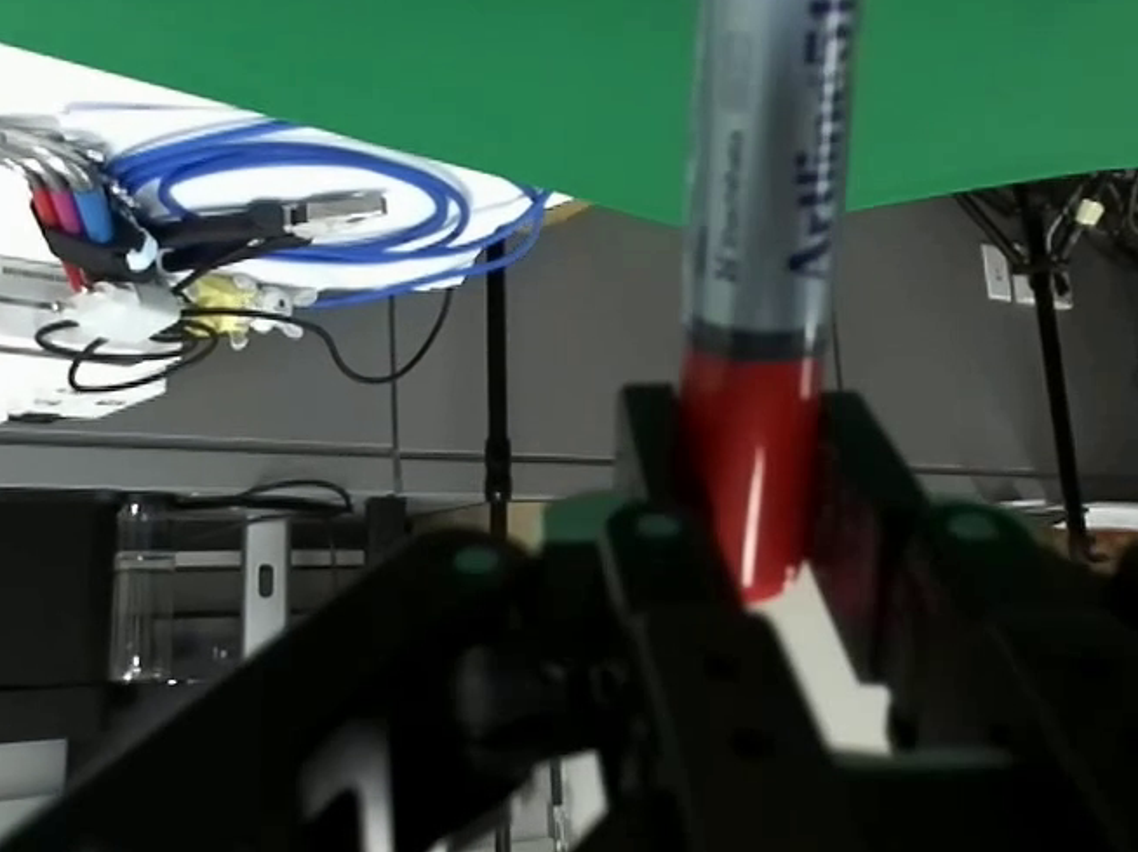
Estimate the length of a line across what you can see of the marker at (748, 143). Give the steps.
Real span ≈ 1.7 cm
Opposite edges: (693, 140), (846, 150)
Span in pixels = √((846 − 693)² + (150 − 140)²) = 153 px
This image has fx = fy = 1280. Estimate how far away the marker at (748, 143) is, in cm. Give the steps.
Distance from the camera = focal length × real span ÷ span in pixels = 1280 × 1.7 ÷ 153 = 14.2 cm
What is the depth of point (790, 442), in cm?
15.0
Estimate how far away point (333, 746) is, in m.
0.096
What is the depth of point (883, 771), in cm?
9.6
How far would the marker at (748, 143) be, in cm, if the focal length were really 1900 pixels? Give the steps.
Distance from the camera = focal length × real span ÷ span in pixels = 1900 × 1.7 ÷ 153 = 21.1 cm
